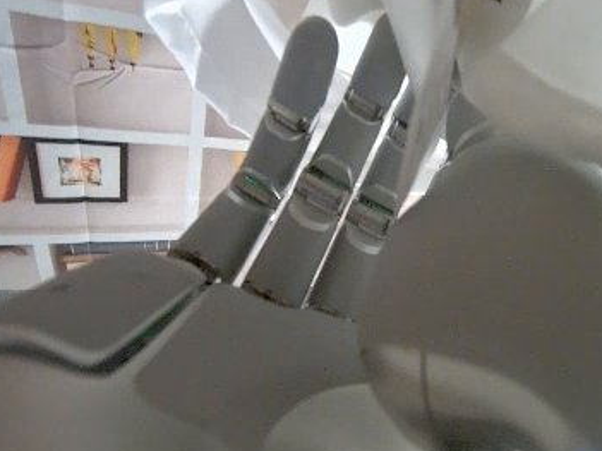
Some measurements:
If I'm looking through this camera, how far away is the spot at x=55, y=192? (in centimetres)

59.8 cm.

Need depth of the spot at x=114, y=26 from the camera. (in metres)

0.489 m.

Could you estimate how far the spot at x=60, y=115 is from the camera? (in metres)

0.538 m.

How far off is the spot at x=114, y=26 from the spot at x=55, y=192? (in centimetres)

23.6 cm.

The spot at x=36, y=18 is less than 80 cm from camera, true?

Yep.

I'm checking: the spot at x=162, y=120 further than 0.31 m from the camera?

Yep.

